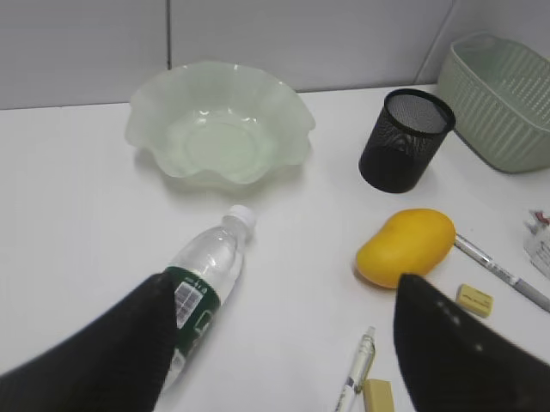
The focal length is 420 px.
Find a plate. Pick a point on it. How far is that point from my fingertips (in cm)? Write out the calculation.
Where the fingertips would meet: at (284, 315), depth ≈ 12.0 cm
Plate: at (219, 120), depth ≈ 55.6 cm
Ahead = object depth - fingertip depth = 55.6 - 12.0 = 43.6 cm
Right of the fingertips ≈ -7.6 cm
Down from the fingertips ≈ -12.8 cm
Straight-line distance = sqrt(ahead^2 + right^2 + down^2) = sqrt(43.6^2 + (-7.6)^2 + (-12.8)^2) = 46.1 cm
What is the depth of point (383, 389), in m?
0.352
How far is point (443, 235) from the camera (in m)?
0.423
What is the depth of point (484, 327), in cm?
8.9
